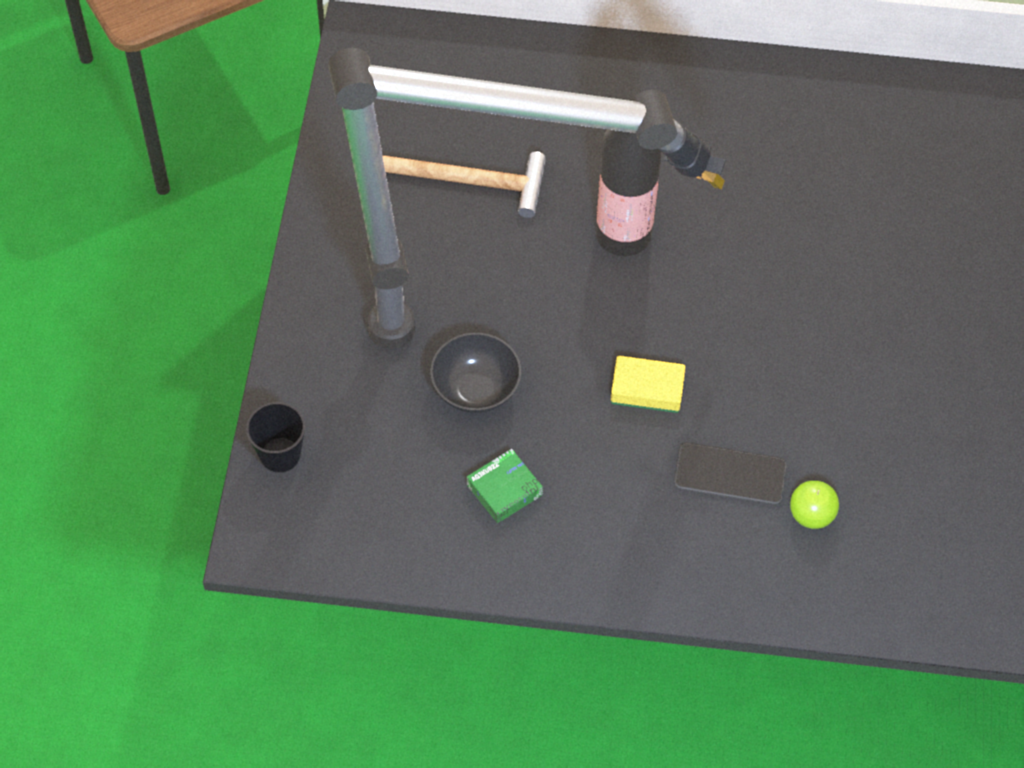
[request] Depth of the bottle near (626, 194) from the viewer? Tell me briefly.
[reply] 3.08m or so.
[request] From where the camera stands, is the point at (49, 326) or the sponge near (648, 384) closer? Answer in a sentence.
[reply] The closer one is the sponge near (648, 384).
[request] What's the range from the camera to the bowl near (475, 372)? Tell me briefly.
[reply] Depth: 3.10m.
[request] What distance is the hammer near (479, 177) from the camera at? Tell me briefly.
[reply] About 3.26m from the camera.
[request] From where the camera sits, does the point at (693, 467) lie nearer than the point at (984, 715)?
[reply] yes
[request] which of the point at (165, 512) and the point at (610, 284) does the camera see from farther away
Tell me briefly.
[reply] The point at (165, 512).
